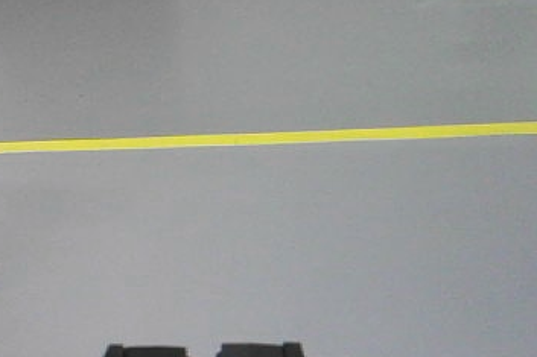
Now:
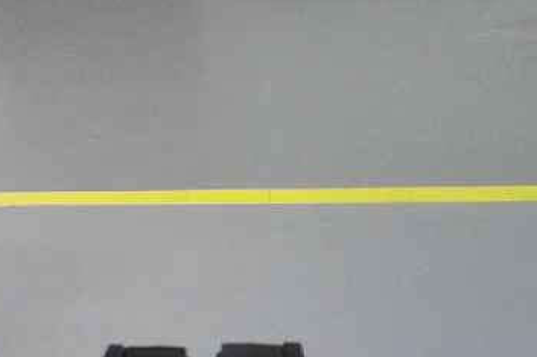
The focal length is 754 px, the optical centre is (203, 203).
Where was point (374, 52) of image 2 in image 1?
[331, 19]
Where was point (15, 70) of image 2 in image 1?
[3, 42]
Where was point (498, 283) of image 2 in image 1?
[431, 199]
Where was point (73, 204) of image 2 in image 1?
[61, 150]
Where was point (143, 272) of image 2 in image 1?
[126, 202]
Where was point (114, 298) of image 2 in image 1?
[101, 222]
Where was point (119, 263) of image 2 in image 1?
[104, 195]
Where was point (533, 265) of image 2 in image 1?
[461, 184]
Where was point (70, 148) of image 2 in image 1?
[56, 105]
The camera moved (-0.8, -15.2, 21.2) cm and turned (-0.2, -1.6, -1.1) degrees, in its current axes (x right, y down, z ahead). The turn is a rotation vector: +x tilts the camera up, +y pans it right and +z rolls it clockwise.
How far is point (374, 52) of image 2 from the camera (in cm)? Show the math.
Same point in image 1: (331, 19)
Lens distortion: small
With the camera's turn undone = (331, 19) rotated by (0.2, 1.6, 1.1) degrees = (356, 18)
Shift in y = 18 - 52 = -34 px
Pixels from centre = 18 - 203 = -185 px
Depth = (focal length * move down - pixels from centre * move ahead) / shift = (754 * (-15.2) - (-185) * 21.2) / (-34) = (-11460.8 - (-3922)) / (-34) = -7538.8 / (-34) = 221.7 cm
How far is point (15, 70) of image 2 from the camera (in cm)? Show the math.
Same point in image 1: (3, 42)
Lens distortion: small
With the camera's turn undone = (3, 42) rotated by (0.2, 1.6, 1.1) degrees = (28, 37)
Shift in y = 37 - 70 = -33 px
Pixels from centre = 37 - 203 = -166 px
Depth = (focal length * move down - pixels from centre * move ahead) / shift = (754 * (-15.2) - (-166) * 21.2) / (-33) = (-11460.8 - (-3519.2)) / (-33) = -7941.6 / (-33) = 240.7 cm
